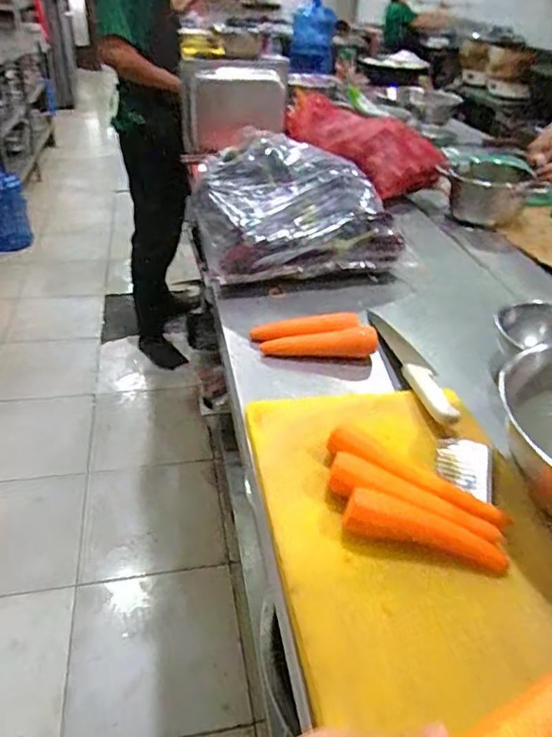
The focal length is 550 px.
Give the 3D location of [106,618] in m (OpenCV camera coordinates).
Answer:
(-0.446, 0.656, 1.435)

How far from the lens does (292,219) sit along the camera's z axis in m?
1.059

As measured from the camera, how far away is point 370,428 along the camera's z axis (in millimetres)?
677

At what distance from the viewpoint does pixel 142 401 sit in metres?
2.076

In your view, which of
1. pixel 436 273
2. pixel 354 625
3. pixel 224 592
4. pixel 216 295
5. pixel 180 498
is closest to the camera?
pixel 354 625

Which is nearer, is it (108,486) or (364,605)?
(364,605)

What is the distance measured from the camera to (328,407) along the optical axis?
0.712 metres

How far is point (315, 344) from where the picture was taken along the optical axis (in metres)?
0.882

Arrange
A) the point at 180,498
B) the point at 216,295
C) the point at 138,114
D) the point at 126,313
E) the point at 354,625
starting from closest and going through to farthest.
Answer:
the point at 354,625 < the point at 216,295 < the point at 180,498 < the point at 138,114 < the point at 126,313

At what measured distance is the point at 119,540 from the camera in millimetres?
1698

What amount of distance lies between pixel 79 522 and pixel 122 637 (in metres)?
0.467

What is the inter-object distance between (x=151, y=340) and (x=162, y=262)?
0.388 metres

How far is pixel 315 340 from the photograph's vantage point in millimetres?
884

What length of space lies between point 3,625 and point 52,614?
0.114 meters

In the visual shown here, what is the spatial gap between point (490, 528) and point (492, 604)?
82mm

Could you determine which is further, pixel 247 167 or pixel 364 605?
pixel 247 167

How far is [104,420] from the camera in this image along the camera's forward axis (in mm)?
2009

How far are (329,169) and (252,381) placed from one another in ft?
1.923

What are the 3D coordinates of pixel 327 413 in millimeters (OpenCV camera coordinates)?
(65, 57, 694)

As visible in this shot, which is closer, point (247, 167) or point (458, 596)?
point (458, 596)

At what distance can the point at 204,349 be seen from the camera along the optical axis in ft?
6.443

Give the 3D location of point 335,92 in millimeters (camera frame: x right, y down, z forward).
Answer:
(238, -1110, 2195)

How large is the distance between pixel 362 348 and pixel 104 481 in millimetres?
1242
